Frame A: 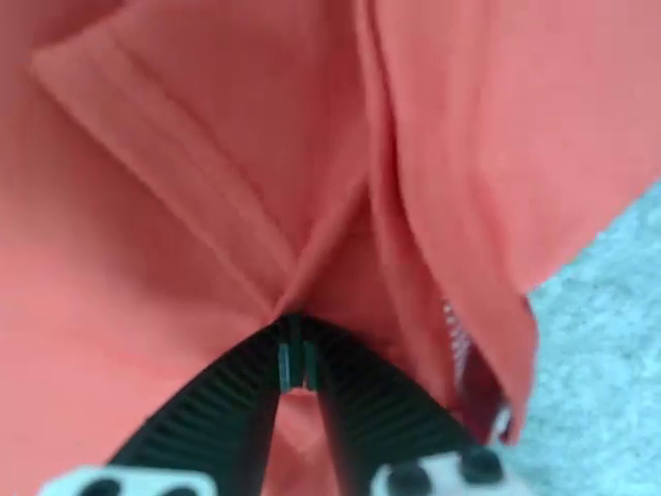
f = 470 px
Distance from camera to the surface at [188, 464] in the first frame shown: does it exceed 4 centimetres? yes
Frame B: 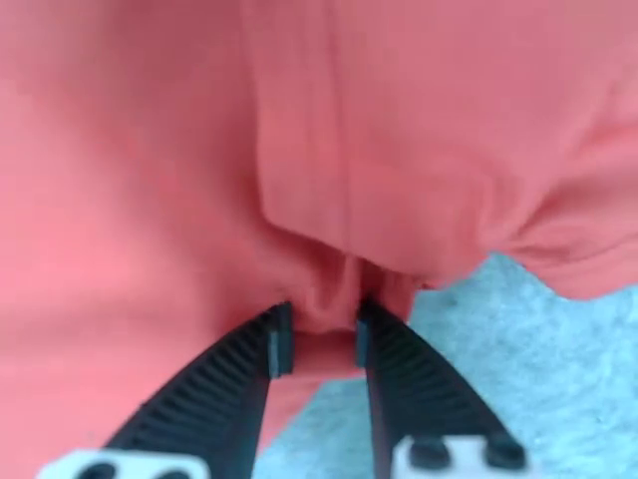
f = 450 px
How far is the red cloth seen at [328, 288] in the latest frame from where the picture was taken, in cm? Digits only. 11.9
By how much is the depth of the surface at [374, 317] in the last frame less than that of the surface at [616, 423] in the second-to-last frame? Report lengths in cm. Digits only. 4.5
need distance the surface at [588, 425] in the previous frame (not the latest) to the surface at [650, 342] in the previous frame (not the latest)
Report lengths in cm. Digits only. 3.8
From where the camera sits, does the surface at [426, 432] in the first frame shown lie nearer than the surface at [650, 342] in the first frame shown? yes
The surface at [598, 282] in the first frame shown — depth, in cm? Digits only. 13.2
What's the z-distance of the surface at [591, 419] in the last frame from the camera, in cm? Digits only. 15.5
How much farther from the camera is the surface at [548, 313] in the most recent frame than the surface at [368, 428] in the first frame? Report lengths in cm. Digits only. 4.6
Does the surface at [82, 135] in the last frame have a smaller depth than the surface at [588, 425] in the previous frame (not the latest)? yes
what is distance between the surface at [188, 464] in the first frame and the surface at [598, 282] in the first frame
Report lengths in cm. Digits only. 11.6
